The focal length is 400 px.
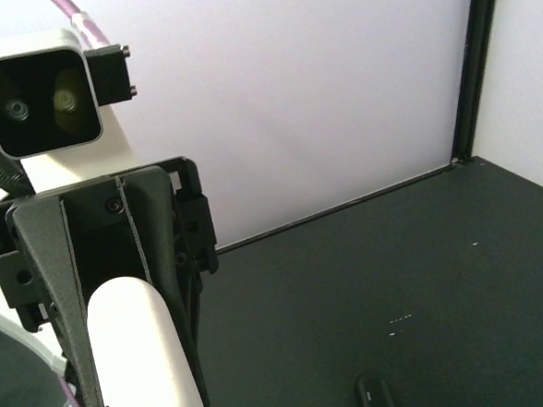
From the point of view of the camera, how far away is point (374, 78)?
75.8 cm

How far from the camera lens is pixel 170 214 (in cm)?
16.3

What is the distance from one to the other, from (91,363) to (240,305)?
1.646ft

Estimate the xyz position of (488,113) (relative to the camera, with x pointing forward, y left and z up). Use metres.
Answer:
(0.833, -0.415, 0.173)

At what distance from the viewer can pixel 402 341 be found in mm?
534

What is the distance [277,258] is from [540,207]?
440 millimetres

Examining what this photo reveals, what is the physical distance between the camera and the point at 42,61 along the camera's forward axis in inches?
5.34

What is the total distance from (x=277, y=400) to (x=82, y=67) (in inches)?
17.90

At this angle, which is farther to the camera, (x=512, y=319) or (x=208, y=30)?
(x=208, y=30)

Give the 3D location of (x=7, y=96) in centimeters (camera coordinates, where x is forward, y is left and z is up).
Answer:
(13.6, 9.7, 4.0)

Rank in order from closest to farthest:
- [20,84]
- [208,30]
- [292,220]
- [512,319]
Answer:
[20,84]
[512,319]
[208,30]
[292,220]

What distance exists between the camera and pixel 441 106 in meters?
0.848

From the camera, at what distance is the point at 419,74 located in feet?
2.595

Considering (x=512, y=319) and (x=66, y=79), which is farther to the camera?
(x=512, y=319)

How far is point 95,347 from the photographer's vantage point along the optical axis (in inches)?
4.48

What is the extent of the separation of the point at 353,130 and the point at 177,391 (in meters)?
0.738

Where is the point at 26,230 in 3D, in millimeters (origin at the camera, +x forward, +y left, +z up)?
(146, 97, -11)

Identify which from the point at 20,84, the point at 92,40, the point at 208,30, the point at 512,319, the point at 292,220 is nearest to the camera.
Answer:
the point at 20,84

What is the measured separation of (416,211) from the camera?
0.750m

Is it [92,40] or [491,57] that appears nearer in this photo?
[92,40]

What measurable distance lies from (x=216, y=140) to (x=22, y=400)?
0.495 metres

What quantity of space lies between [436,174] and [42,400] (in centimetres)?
79.9

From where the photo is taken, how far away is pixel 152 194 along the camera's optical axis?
165 millimetres
